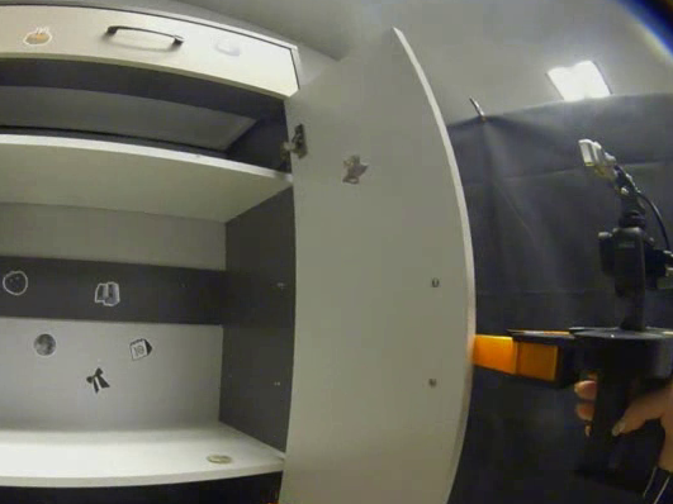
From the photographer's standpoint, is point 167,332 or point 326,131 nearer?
point 326,131

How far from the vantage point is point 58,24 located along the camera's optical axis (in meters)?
0.431

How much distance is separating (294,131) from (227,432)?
0.581 meters

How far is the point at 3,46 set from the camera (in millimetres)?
372

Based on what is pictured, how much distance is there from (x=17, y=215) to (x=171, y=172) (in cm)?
31.6

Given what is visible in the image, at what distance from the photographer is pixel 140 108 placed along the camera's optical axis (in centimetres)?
61.8

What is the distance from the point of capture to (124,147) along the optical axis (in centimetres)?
47.2

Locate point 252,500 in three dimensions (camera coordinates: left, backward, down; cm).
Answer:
(9.8, -53.4, 45.0)

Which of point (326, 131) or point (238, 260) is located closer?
point (326, 131)

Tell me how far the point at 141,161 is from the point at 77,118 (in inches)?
9.91

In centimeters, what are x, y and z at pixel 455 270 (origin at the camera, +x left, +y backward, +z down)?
(-11.4, -37.4, 1.4)

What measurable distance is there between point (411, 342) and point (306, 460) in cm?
23.7

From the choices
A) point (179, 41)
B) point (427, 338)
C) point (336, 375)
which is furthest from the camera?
point (179, 41)

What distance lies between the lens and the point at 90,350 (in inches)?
23.08

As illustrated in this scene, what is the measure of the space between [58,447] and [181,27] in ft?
2.568

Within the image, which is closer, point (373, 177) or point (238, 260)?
point (373, 177)

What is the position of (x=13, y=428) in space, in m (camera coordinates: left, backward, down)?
(0.490, -0.426, 0.315)

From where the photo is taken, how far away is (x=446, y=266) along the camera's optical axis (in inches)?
15.05

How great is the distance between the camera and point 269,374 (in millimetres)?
602

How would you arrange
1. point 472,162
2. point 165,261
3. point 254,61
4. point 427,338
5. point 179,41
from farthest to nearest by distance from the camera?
point 472,162
point 165,261
point 254,61
point 179,41
point 427,338

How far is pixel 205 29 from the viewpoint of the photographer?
58.6cm

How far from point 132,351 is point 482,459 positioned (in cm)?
105.8

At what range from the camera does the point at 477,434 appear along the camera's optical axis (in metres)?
1.084
